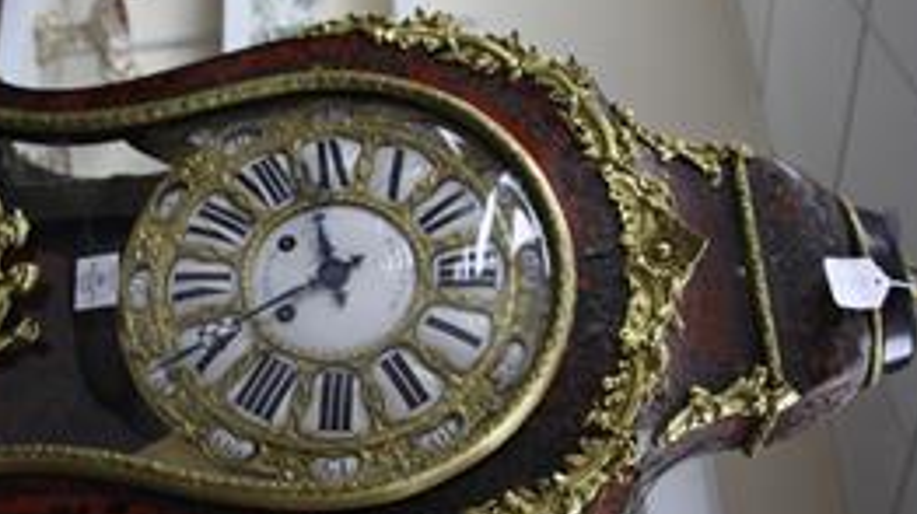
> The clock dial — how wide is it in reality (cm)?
23.8 centimetres
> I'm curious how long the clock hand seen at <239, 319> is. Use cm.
12.3 centimetres
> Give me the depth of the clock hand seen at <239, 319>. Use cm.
100.7 centimetres
